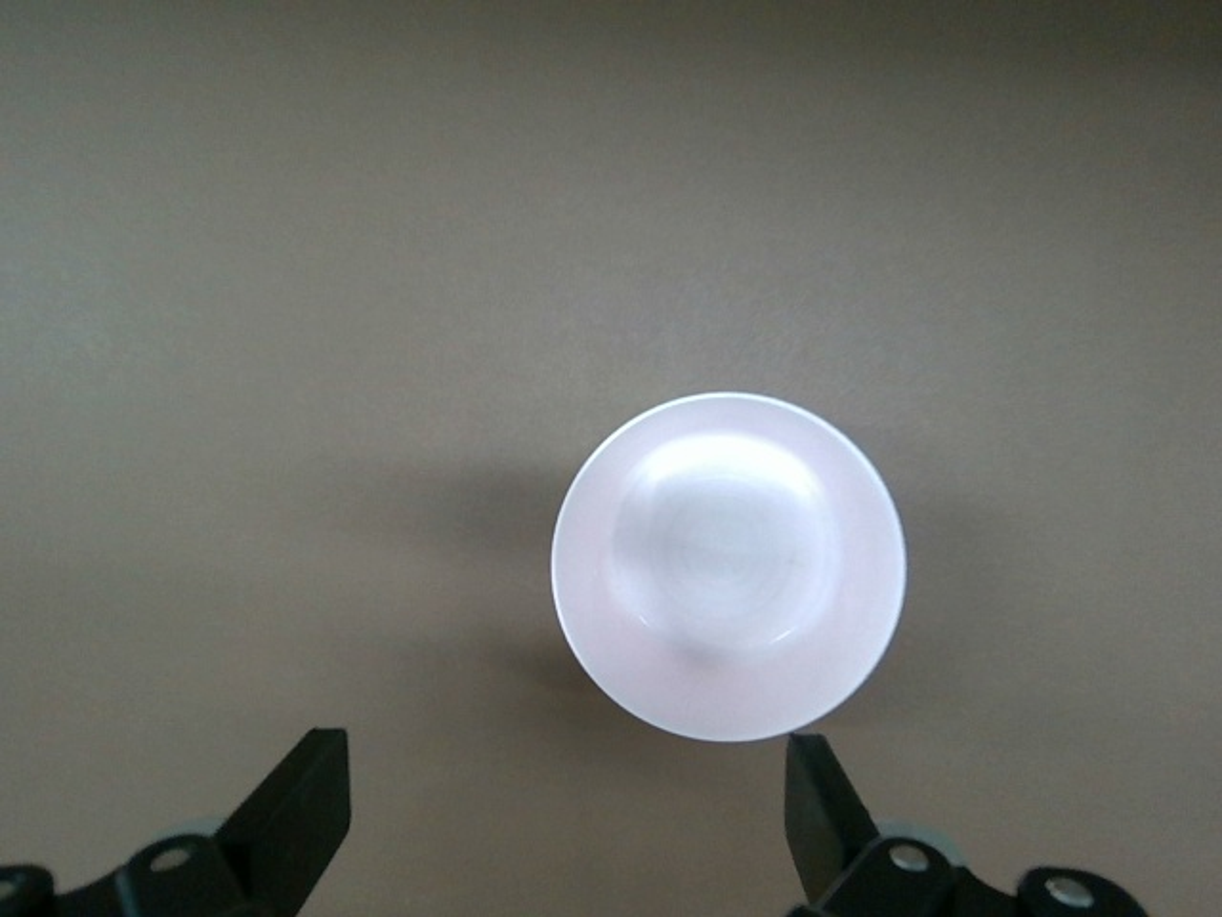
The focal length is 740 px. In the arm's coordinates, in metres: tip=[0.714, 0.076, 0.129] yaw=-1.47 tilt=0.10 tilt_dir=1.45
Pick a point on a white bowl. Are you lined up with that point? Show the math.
White bowl: pixel (728, 545)
Where the gripper would land: (625, 596)
Gap right in the image: about 0.042 m
Gap up in the image: about 0.021 m
Image right, in the arm's axes = (cos(yaw), sin(yaw)) = (cos(-1.47), sin(-1.47)) = (0.101, -0.995)
Image up, in the arm's axes = (-sin(yaw), cos(yaw)) = (0.995, 0.101)
Move = gap right * image right + gap up * image up = 0.042 * (0.101, -0.995) + 0.021 * (0.995, 0.101) = (0.025, -0.040) m
Goal = tip + move = (0.714, 0.076) + (0.025, -0.040) = (0.739, 0.036) m
Length of the move = sqrt(0.025^2 + (-0.040)^2) = 0.047 m
Lined up (within 0.02 m)? 0.047 >= 0.02, so no
